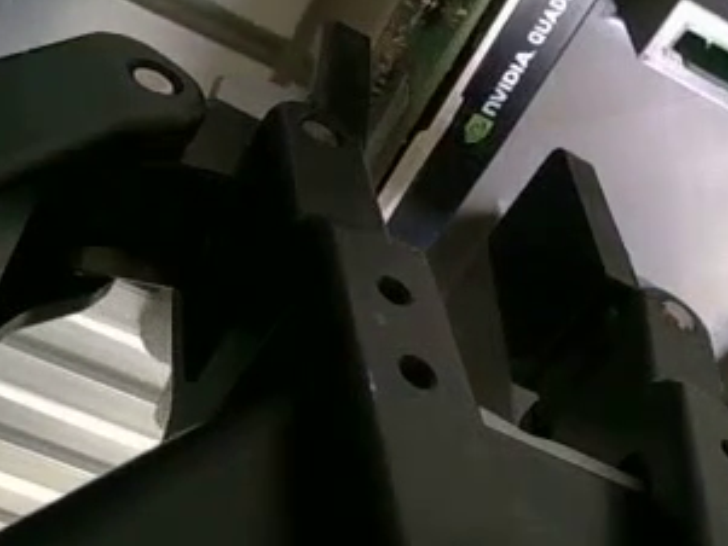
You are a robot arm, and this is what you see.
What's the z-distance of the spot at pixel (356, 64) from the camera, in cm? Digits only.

13.4

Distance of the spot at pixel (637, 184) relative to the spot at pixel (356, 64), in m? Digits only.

0.112

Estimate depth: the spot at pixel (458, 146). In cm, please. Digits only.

13.8

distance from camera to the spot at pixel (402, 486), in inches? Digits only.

2.7

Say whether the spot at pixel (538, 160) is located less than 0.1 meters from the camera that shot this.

No

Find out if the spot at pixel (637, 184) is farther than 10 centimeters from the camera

Yes

